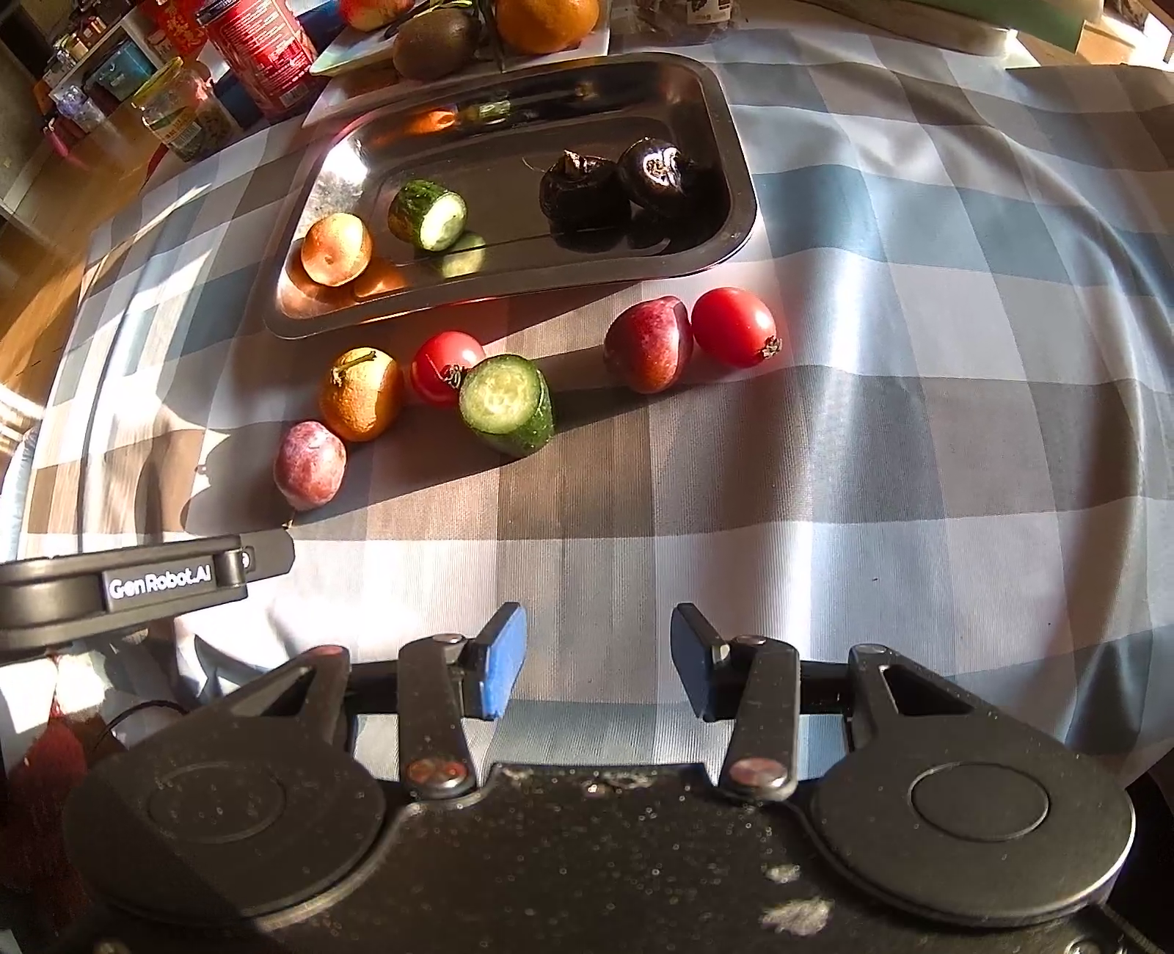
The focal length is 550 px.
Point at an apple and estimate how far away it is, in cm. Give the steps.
Pixel: (650, 339)
Edges: (604, 359), (692, 336)
Apparent span = sqrt((692 - 604)**2 + (359 - 336)**2) = 91 px
Real span ~ 3.6 cm
Depth = focal length * real span / apparent span = 550 * 3.6 / 91 = 21.8 cm
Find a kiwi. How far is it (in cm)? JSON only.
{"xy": [434, 44], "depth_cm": 26.4}
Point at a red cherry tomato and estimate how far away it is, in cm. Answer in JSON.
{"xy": [735, 329], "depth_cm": 20.2}
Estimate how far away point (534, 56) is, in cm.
28.7
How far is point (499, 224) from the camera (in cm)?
26.9
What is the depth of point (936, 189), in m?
0.236
